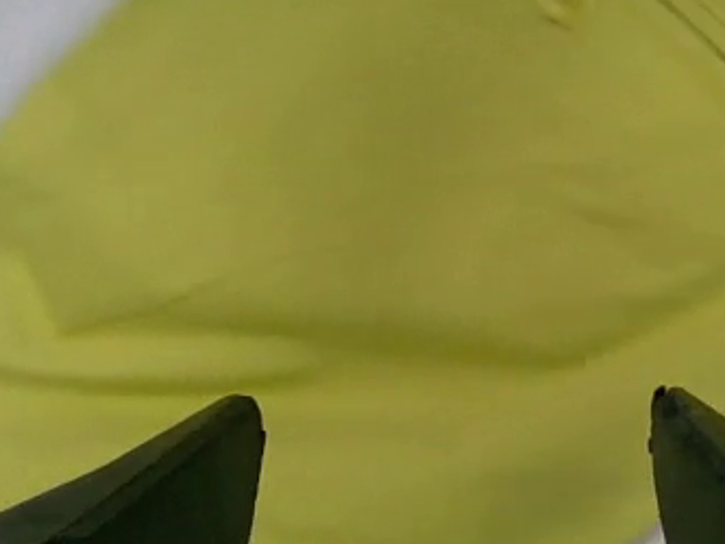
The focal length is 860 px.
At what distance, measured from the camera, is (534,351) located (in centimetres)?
26.3

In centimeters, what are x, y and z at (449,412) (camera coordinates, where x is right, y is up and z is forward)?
(2.8, -4.5, 27.3)

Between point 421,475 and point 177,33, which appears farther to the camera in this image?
point 177,33

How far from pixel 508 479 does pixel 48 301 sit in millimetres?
197

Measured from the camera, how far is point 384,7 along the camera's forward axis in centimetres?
29.1

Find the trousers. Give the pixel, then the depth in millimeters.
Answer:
[440,162], 279 millimeters

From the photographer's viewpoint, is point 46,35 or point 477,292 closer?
point 477,292

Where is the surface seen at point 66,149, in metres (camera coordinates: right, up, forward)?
(-0.115, 0.048, 0.358)

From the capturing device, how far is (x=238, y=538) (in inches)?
5.48

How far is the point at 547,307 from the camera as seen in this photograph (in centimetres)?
26.0

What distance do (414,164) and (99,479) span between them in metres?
0.192

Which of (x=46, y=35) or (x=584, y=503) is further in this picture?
(x=46, y=35)

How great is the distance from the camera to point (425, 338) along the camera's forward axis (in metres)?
0.280

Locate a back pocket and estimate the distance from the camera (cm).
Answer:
(699, 11), 24.4 cm

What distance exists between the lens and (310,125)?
30.3 centimetres

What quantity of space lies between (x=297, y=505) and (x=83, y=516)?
0.209 meters

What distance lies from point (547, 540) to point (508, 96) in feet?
0.454

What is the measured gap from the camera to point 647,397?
24.5 centimetres

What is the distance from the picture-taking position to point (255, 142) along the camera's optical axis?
0.313 metres
